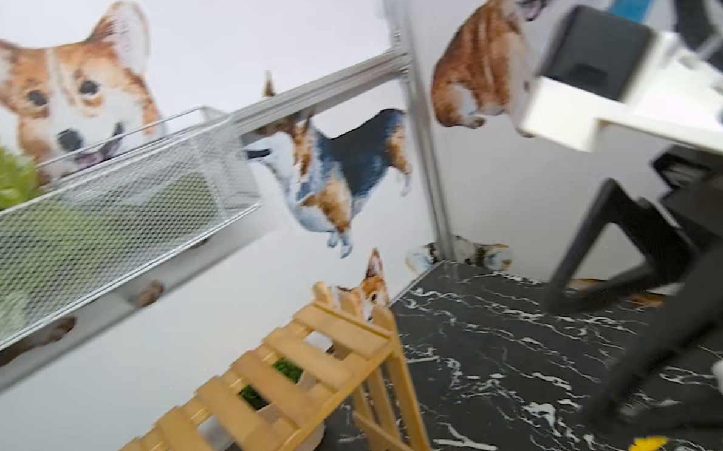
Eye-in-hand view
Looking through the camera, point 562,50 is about 6 inches away.
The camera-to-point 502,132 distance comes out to 29 inches.
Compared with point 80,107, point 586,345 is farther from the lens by 4 inches.
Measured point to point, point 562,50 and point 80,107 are 21 inches apart.
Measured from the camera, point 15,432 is 18 inches away.
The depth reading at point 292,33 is 26 inches.
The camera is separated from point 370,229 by 32 inches.
